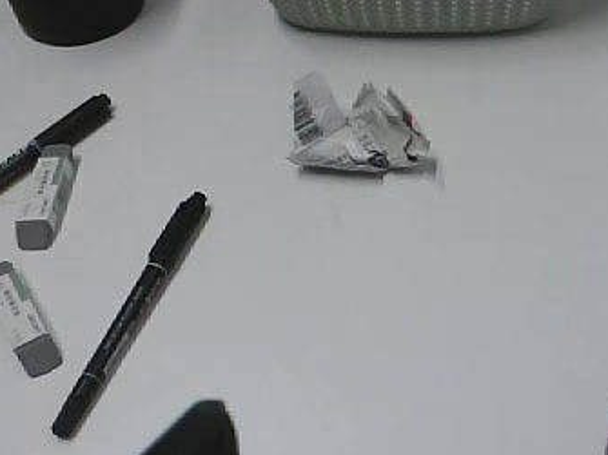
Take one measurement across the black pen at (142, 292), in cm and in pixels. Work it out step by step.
True size ≈ 13.0 cm
Opposite edges: (56, 433), (202, 195)
Size in pixels = √((202 - 56)² + (433 - 195)²) = 279 px
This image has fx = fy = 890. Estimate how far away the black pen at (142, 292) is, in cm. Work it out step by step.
Depth = focal length × true size / size in pixels = 890 × 13.0 / 279 = 41.5 cm
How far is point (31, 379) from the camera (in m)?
0.382
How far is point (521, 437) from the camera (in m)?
0.358
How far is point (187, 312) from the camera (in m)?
0.400
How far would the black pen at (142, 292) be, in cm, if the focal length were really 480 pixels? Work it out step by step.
Depth = focal length × true size / size in pixels = 480 × 13.0 / 279 = 22.4 cm
